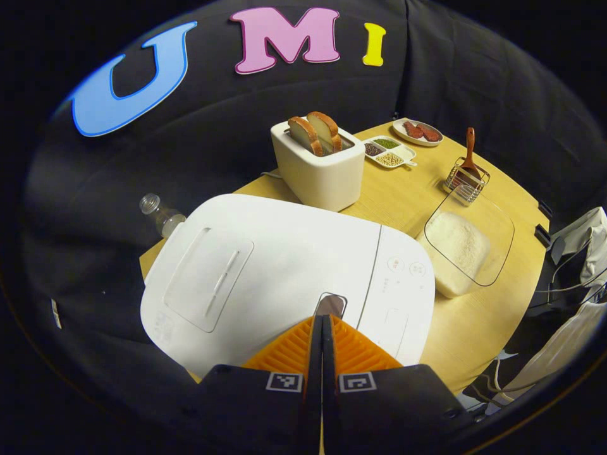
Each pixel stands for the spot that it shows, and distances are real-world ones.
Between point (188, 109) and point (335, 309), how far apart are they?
1.654 feet

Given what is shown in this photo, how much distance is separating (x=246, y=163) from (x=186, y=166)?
18.1cm

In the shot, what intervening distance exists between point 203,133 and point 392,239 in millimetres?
479

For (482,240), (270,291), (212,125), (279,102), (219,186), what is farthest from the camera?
(219,186)

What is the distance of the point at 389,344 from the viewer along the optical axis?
0.12 m

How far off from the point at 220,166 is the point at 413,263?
1.711 ft

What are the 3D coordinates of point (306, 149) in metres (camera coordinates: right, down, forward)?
(0.004, -0.160, 0.342)

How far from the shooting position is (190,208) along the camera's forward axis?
0.51 m

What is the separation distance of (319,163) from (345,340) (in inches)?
11.52

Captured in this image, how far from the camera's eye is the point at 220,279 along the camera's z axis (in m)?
0.17

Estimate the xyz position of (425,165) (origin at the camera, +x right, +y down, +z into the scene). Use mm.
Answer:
(367, -218, 507)

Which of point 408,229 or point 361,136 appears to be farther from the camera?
point 361,136

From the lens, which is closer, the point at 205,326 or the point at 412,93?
the point at 205,326

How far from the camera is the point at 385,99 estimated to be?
700 mm

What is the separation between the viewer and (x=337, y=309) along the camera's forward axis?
14.5cm

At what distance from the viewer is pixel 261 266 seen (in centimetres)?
17.6

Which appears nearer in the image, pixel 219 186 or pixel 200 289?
pixel 200 289

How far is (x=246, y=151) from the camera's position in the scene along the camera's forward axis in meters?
0.52

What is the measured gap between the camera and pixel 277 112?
1.581 ft

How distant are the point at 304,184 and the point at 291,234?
0.23m

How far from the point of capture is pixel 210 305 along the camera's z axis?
0.16 metres

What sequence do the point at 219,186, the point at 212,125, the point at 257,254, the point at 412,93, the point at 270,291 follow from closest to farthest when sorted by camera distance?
the point at 270,291, the point at 257,254, the point at 212,125, the point at 219,186, the point at 412,93

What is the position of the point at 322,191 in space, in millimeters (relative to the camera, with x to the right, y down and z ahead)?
(35, -77, 370)
